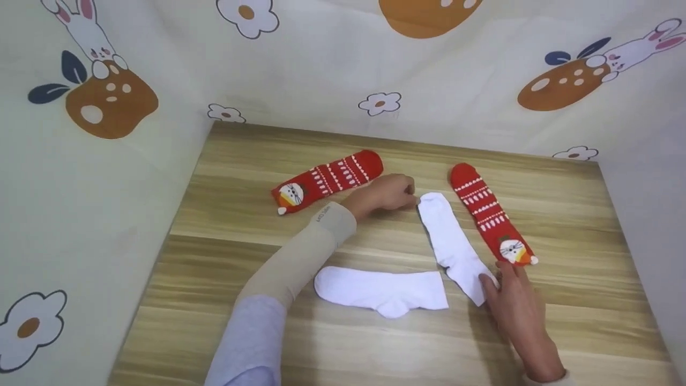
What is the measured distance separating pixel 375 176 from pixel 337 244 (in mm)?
242

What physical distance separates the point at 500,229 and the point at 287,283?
18.89 inches

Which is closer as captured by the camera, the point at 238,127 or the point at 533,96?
the point at 533,96

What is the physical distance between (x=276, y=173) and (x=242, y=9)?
1.117ft

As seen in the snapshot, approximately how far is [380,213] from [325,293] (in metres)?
0.205

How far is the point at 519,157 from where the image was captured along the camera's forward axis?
2.337 feet

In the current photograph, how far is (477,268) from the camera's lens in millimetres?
574

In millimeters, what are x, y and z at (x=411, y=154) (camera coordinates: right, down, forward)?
(159, -92, 698)

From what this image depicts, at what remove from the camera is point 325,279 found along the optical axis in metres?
0.545

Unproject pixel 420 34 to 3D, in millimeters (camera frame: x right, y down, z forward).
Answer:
(104, -220, 395)

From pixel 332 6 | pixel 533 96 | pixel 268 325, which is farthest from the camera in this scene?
pixel 533 96

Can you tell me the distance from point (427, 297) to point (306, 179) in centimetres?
35.7

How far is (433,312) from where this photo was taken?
53.9cm

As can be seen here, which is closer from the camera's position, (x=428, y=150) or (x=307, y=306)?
(x=307, y=306)

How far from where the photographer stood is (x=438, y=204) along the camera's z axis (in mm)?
632

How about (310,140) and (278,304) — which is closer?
(278,304)

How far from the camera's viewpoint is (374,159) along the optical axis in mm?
681

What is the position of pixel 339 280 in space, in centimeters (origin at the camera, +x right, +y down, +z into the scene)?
(-1.5, 17.5, 54.6)

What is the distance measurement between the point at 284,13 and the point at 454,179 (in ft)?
1.619

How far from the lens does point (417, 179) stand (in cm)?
66.6

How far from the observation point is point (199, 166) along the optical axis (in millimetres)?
656

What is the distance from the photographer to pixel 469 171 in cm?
68.2

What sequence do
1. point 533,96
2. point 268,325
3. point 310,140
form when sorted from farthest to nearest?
point 310,140 > point 533,96 > point 268,325
